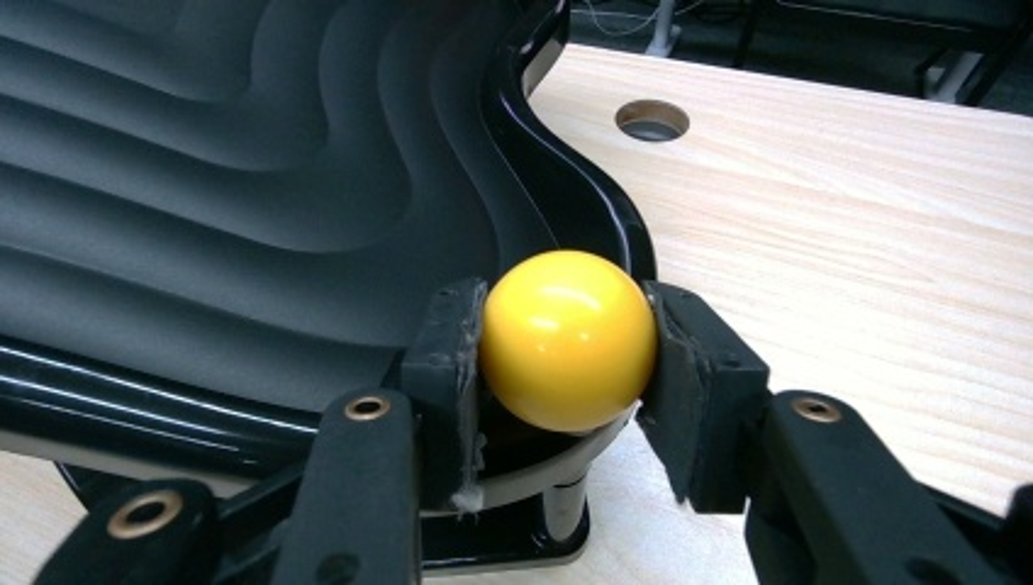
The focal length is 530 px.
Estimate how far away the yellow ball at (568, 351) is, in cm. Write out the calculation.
True size: about 3.1 cm
Endpoints: (568, 252), (568, 430)
Apparent size = 430 - 252 = 178 px
Depth = focal length * true size / apparent size = 530 * 3.1 / 178 = 9.2 cm
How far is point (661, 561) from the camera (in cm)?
19.3
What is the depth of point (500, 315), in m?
0.092
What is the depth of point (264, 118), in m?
0.160
